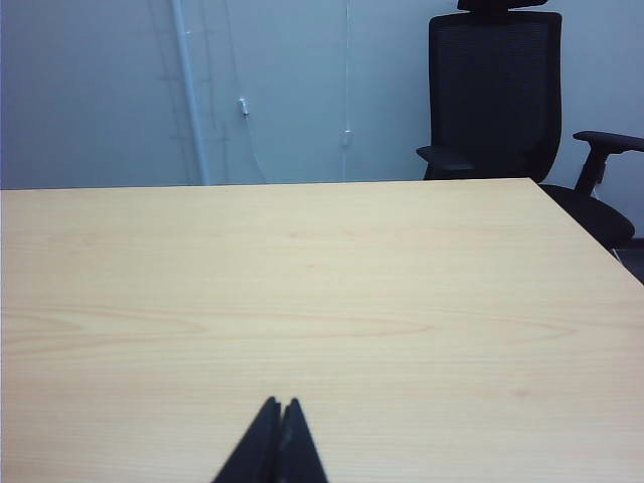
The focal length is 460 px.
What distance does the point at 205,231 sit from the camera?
1.893 ft

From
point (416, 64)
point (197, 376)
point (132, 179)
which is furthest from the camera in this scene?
point (132, 179)

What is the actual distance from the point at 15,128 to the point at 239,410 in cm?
204.1

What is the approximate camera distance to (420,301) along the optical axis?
0.420 metres

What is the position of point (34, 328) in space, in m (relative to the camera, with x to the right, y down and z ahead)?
(-0.260, 0.079, 0.408)

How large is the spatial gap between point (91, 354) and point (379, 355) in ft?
0.765

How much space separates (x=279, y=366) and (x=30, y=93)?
196.1 cm

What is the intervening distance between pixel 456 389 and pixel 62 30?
6.447 ft

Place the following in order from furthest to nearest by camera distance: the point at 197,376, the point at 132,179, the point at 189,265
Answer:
the point at 132,179 → the point at 189,265 → the point at 197,376

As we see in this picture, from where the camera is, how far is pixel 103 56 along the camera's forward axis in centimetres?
175.0

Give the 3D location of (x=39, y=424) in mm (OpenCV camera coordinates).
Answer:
(-195, 124, 310)

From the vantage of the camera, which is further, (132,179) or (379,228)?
(132,179)

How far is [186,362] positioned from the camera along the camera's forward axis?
0.359 m

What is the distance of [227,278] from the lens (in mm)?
473

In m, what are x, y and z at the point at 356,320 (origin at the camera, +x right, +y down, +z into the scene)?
(0.025, 0.070, 0.398)

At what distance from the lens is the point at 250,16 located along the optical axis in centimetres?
167.7

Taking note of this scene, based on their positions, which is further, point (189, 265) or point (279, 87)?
point (279, 87)

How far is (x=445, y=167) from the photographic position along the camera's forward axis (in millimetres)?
1178

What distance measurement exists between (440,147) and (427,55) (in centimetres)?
53.2

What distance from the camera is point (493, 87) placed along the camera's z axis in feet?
4.677

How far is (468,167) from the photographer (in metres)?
1.167

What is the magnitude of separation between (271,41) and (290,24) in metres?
0.094

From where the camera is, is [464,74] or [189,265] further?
[464,74]
